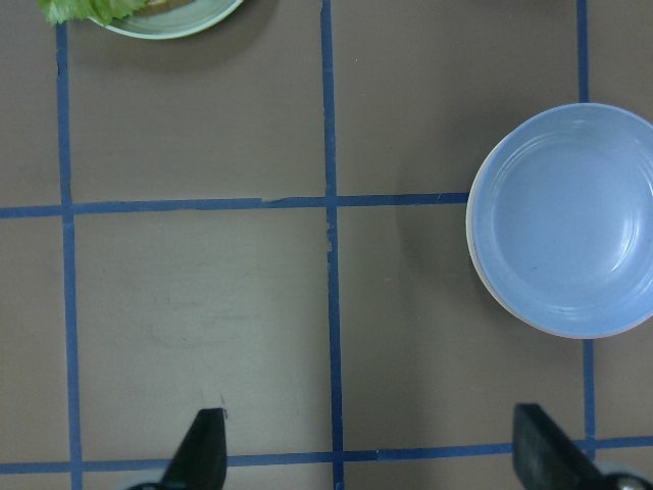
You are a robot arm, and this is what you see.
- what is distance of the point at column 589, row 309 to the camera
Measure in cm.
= 43.6
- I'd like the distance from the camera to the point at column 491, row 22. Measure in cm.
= 44.6
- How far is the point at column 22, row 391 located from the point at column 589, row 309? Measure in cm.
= 53.0
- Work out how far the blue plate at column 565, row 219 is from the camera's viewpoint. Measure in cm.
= 44.4
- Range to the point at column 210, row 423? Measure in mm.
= 135
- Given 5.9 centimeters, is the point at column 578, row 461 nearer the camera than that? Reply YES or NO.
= NO
